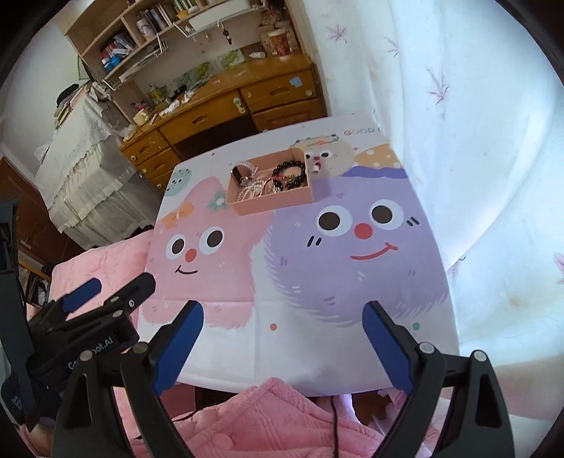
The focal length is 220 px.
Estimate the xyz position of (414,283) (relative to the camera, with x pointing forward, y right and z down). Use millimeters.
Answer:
(296, 211, 66)

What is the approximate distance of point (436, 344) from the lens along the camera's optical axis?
0.242m

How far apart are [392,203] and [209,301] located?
0.398m

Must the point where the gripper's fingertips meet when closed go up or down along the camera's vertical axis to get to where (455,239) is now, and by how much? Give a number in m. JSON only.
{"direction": "up", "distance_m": 0.041}

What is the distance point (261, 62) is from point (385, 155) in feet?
3.181

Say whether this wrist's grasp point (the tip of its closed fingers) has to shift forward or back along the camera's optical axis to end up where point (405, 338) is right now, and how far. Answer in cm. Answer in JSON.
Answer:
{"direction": "back", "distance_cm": 5.4}

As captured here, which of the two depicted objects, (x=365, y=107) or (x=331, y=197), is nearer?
(x=331, y=197)

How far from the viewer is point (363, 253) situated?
1.136 ft

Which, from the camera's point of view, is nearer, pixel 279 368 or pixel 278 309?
pixel 279 368

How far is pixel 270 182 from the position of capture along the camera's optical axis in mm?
477

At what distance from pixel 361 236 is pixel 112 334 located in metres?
0.366

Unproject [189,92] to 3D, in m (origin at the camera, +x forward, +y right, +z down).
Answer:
(0.868, -0.498, -0.799)

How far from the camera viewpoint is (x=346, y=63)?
42.1 centimetres

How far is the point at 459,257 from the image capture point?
0.781 ft

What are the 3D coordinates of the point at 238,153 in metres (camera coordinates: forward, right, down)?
(0.579, -0.129, -0.259)

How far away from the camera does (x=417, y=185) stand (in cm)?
34.6

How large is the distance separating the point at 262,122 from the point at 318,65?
0.432 m

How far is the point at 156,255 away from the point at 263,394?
0.445 m

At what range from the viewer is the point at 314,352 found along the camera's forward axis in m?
0.299

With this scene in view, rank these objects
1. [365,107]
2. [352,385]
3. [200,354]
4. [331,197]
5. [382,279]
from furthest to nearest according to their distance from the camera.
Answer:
1. [365,107]
2. [331,197]
3. [200,354]
4. [382,279]
5. [352,385]

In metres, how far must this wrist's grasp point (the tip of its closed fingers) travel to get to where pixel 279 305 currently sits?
0.230

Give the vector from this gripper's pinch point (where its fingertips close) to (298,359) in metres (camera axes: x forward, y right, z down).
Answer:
(0.172, 0.023, 0.146)

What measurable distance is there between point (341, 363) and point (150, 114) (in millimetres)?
1505

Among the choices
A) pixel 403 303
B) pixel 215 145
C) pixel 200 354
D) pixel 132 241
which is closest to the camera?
pixel 403 303

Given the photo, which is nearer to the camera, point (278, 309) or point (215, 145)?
point (278, 309)

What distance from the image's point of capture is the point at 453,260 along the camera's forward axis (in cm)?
25.9

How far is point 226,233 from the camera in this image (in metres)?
0.452
